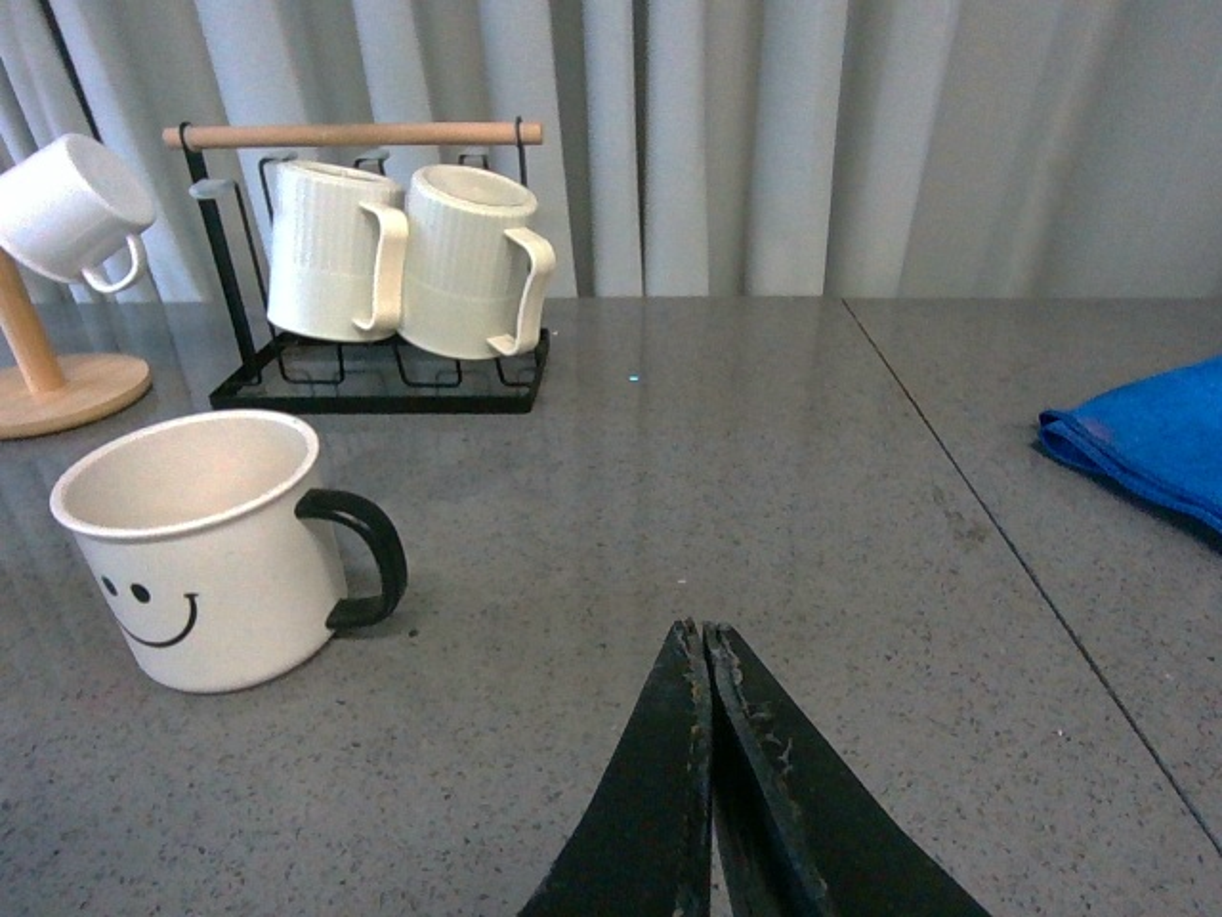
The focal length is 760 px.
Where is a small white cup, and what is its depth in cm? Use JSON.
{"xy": [478, 272], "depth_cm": 44.7}
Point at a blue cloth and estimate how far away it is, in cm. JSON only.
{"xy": [1148, 434], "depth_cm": 43.3}
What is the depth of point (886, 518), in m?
0.406
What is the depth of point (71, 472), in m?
0.292
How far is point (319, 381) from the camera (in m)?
0.547
